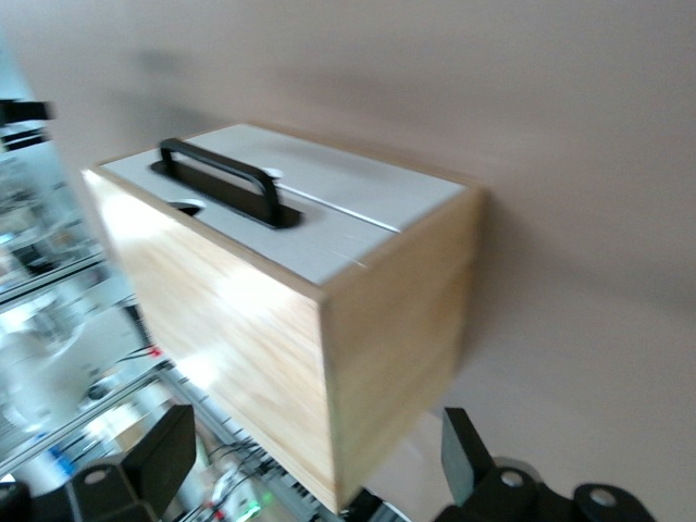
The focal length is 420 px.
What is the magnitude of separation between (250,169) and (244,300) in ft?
0.325

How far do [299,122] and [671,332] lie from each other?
0.413 metres

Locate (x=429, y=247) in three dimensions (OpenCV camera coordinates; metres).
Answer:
(0.060, -0.012, 0.321)

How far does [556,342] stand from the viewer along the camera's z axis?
385mm

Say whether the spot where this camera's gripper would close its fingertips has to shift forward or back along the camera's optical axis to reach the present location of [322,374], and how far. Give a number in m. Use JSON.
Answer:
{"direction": "forward", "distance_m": 0.114}

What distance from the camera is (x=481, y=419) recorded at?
510 mm

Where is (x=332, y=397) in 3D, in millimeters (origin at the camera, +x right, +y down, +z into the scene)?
(-13, 95, 296)

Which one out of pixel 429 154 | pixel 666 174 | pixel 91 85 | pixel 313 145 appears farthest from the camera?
pixel 91 85

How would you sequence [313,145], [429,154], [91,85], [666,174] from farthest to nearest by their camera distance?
1. [91,85]
2. [313,145]
3. [429,154]
4. [666,174]

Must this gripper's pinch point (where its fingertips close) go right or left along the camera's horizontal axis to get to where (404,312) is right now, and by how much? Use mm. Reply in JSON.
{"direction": "right", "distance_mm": 53}

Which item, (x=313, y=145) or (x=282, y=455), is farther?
(x=313, y=145)

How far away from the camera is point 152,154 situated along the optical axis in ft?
1.462

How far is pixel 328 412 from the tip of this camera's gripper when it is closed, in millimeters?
144

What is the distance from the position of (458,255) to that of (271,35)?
0.318 metres

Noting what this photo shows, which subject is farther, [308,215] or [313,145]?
[313,145]

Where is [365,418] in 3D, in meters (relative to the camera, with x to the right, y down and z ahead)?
(0.013, 0.130, 0.351)

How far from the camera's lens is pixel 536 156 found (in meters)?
0.321

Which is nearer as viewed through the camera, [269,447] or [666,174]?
[666,174]

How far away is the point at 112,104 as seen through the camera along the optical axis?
841 millimetres

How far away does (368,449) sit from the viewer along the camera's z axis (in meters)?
0.378

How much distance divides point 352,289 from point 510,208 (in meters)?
0.174

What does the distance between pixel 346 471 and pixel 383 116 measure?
32.5 centimetres

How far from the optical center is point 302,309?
25.5 centimetres

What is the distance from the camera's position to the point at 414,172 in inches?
15.22

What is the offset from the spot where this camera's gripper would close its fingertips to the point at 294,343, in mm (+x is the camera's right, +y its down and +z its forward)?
(-27, -6, 120)

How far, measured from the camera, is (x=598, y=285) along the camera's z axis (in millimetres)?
334

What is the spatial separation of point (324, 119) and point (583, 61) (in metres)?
0.264
